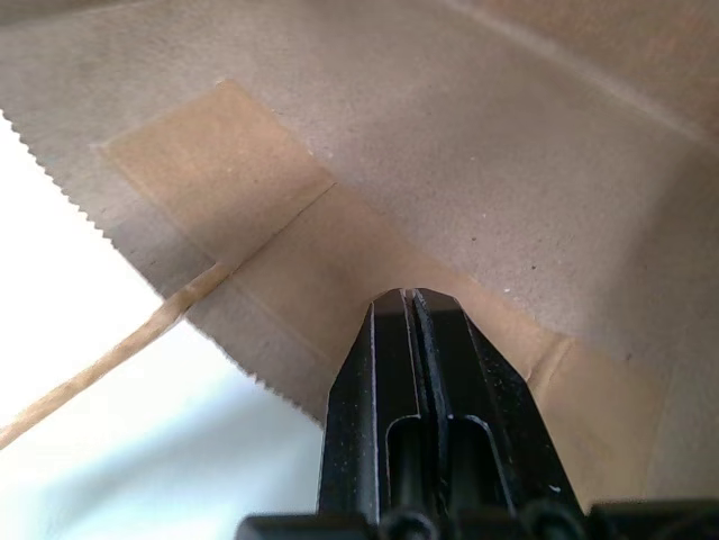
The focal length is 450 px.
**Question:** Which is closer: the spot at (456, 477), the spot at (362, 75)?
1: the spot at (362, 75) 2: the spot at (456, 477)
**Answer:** 2: the spot at (456, 477)

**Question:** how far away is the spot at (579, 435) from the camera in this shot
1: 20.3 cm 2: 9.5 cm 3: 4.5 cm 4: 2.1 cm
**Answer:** 2: 9.5 cm

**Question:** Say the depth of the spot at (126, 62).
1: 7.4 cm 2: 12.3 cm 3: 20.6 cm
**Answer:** 2: 12.3 cm

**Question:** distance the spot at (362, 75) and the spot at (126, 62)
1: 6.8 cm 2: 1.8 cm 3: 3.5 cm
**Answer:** 1: 6.8 cm

